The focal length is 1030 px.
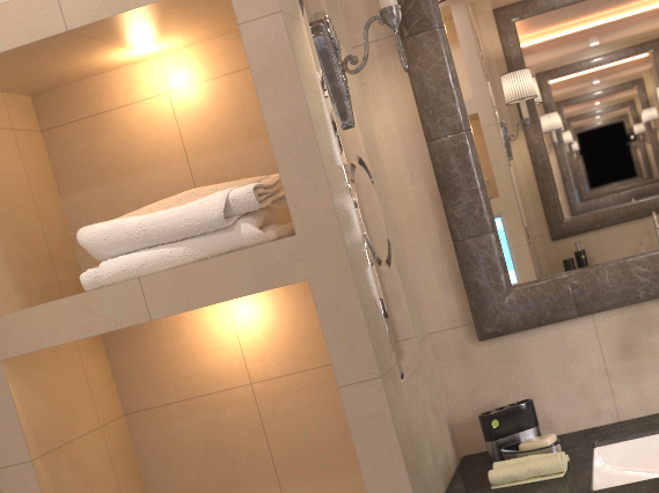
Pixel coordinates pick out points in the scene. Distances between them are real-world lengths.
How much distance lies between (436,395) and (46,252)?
0.86 meters

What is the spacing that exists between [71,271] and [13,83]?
1.32 ft

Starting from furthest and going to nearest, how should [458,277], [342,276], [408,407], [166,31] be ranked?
[458,277] → [166,31] → [408,407] → [342,276]

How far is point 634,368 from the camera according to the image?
2.12m

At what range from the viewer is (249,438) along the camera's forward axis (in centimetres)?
223

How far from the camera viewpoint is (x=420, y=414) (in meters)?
1.97

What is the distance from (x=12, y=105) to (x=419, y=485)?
1.16 m

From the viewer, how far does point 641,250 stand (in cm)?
209

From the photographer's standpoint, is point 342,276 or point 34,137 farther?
point 34,137

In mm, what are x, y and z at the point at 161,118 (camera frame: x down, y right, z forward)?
(-268, -350, 2230)

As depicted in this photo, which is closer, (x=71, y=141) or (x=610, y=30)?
(x=610, y=30)

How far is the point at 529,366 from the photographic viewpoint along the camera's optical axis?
2183 mm

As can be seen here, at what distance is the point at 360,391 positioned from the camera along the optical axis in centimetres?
177

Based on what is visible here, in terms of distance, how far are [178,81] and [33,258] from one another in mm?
471

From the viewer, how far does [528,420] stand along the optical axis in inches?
82.6

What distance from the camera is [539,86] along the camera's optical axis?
6.96ft

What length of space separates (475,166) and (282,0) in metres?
0.59

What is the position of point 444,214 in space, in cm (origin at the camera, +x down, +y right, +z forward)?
(-7, 25, 221)

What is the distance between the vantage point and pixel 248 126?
2181mm

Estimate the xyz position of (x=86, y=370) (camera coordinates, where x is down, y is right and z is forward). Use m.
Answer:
(0.26, -0.51, 2.20)

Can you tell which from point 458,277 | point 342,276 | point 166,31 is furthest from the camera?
point 458,277

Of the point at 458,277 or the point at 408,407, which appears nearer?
the point at 408,407

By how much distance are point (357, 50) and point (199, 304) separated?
72cm
